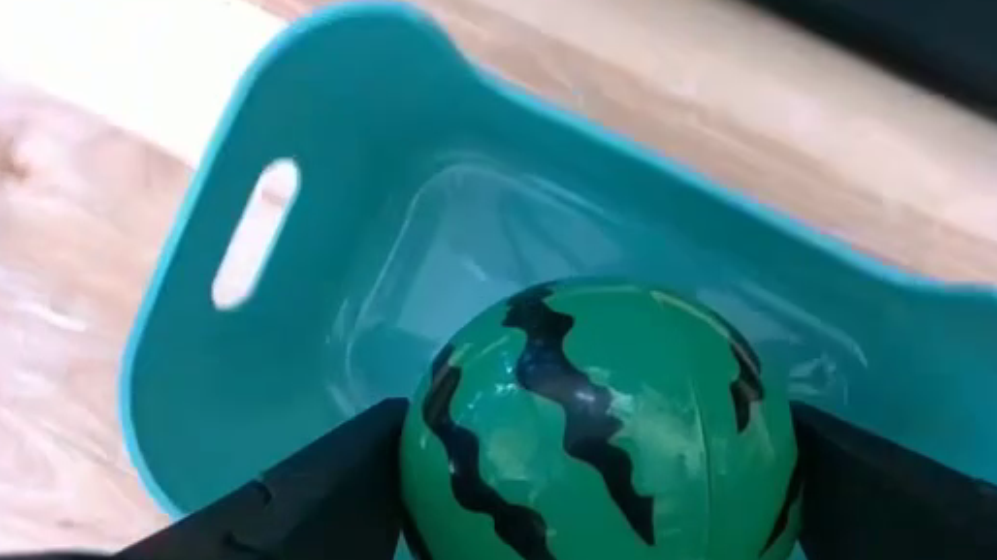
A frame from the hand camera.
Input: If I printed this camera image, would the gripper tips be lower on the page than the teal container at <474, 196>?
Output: yes
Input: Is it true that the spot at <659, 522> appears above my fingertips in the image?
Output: no
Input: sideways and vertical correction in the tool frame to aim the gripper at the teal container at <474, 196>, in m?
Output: 0.029 metres left, then 0.031 metres up
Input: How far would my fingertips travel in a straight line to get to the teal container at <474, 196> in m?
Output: 0.082 metres
